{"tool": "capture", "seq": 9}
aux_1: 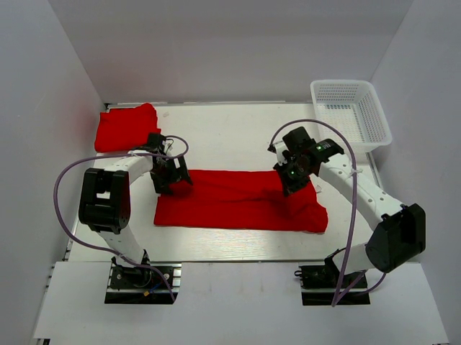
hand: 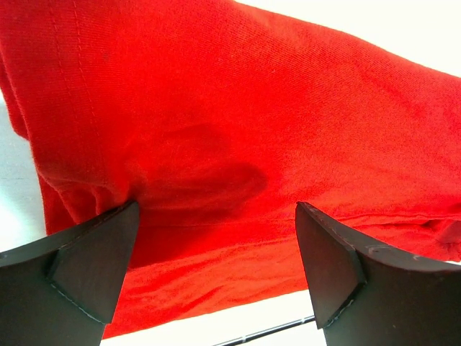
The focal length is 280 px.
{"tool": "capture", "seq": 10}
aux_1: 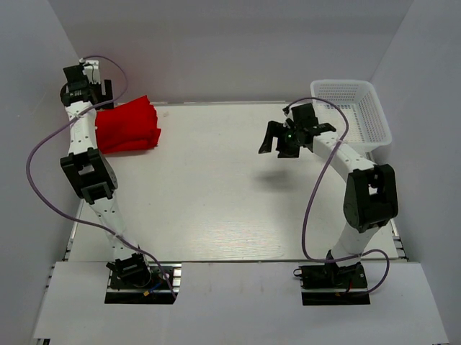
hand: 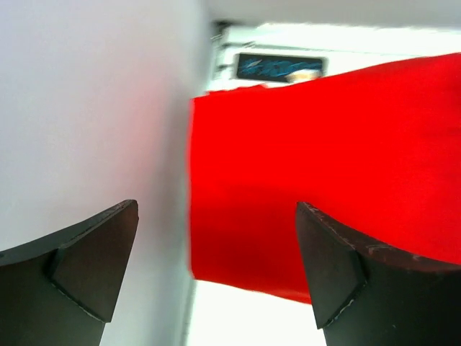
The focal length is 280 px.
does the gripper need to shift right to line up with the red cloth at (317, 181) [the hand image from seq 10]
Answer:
yes
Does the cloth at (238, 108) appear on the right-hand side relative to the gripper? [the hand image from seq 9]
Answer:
yes
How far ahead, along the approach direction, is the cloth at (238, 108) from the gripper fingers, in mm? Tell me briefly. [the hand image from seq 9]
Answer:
That'd be 22 mm.
